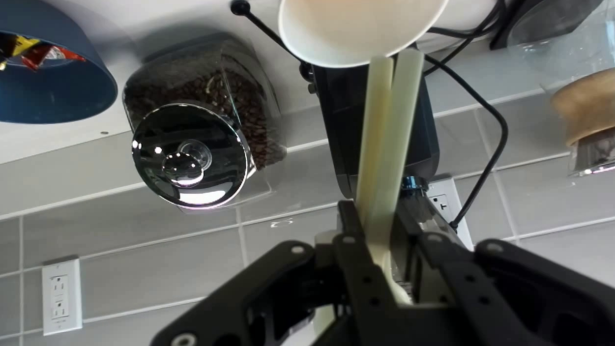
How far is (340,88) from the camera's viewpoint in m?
0.374

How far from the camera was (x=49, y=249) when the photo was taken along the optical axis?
2.189 ft

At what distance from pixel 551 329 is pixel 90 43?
0.471m

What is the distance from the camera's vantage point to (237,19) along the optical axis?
17.36 inches

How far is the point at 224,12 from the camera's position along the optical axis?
42.5 cm

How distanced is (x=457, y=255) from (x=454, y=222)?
0.381 metres

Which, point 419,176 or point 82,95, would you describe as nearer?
point 419,176

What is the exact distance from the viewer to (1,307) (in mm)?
664

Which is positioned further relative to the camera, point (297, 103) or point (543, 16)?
point (297, 103)

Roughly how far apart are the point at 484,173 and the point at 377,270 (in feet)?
1.291

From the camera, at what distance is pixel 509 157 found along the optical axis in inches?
21.27

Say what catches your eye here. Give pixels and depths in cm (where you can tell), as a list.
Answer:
- paired handles [387, 129]
- cup [358, 43]: 23.0 cm

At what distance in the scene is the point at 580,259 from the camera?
498 millimetres

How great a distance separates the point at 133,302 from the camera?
2.028 ft

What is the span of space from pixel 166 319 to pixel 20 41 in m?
0.449

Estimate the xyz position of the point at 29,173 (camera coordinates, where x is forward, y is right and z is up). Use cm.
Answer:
(70.2, -53.9, -0.1)

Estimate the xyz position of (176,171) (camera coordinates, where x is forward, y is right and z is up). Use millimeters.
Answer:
(419, -152, 2)

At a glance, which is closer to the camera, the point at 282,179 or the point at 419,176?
the point at 419,176
